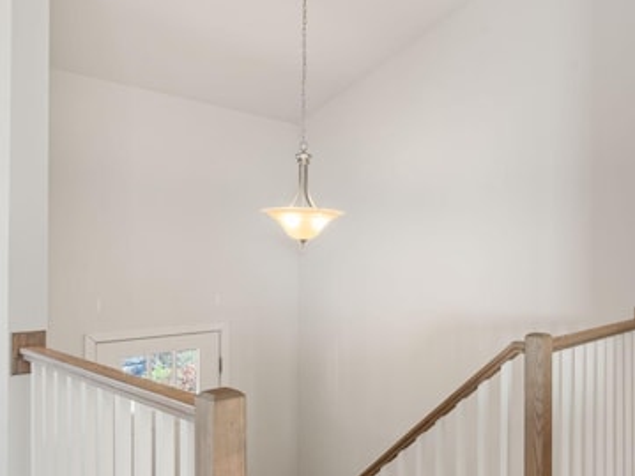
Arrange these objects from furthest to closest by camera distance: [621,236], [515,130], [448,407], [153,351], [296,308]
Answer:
[296,308]
[153,351]
[515,130]
[621,236]
[448,407]

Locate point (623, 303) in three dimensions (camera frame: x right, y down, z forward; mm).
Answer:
(1689, 359, 2813)

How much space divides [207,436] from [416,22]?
11.6 feet

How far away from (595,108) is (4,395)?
10.3 ft

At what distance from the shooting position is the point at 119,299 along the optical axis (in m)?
4.16

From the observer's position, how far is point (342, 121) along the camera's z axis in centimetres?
474

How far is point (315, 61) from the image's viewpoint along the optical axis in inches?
169

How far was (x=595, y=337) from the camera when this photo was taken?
226 cm

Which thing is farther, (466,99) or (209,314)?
(209,314)

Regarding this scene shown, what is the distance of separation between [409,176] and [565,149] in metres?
1.28

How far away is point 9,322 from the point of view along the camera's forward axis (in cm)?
222

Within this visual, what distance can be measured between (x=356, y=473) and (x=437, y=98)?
9.98 feet

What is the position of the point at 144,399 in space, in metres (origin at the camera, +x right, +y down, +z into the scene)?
(-0.41, 0.40, 1.43)

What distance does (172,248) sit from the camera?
4.40 m

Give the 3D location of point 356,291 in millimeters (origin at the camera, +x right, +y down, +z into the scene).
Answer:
(341, 440, 4564)

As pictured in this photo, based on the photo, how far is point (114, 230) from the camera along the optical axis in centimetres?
415

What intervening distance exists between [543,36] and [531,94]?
0.36 m

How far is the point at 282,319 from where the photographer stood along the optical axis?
501cm

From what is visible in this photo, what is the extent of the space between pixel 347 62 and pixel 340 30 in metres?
0.40

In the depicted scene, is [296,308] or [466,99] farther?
[296,308]

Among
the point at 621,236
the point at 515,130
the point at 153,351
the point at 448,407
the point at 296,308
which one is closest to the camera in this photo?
the point at 448,407

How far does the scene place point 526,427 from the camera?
1.98m

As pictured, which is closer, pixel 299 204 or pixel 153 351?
pixel 299 204
